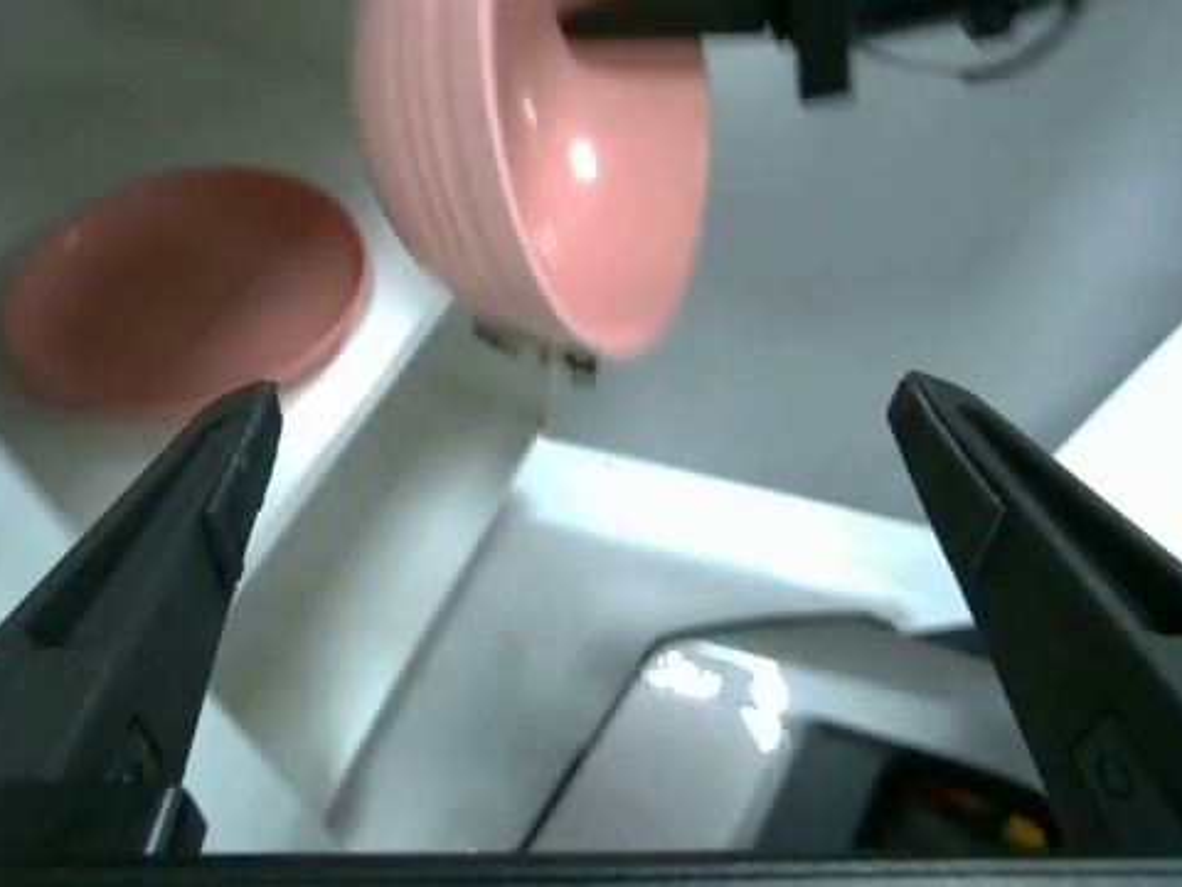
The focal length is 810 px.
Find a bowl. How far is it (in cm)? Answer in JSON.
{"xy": [533, 131], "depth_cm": 30.9}
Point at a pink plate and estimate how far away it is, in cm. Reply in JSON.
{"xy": [188, 294], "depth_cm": 39.8}
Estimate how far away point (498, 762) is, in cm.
68.4
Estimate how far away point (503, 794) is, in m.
0.670
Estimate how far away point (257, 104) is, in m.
0.516
